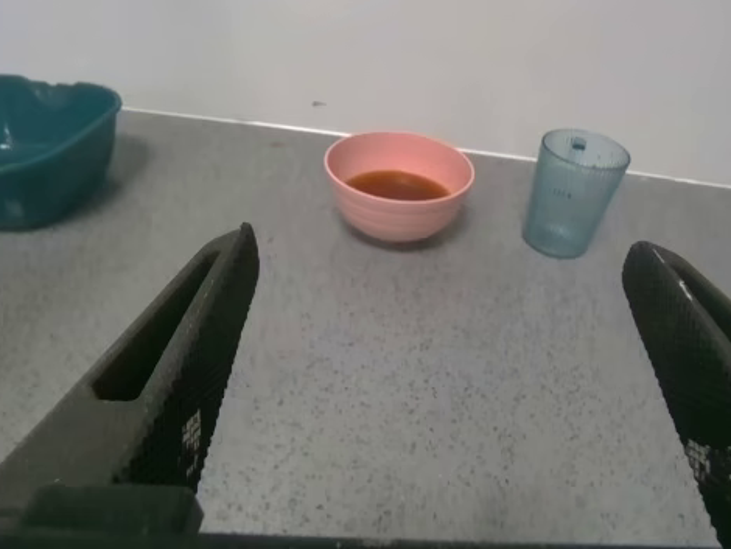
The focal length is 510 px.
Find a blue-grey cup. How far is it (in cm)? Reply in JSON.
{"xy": [574, 192], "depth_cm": 46.9}
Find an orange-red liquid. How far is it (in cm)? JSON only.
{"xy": [400, 185], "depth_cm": 55.9}
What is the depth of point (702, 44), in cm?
58.7
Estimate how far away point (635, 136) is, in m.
0.662
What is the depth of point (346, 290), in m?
0.458
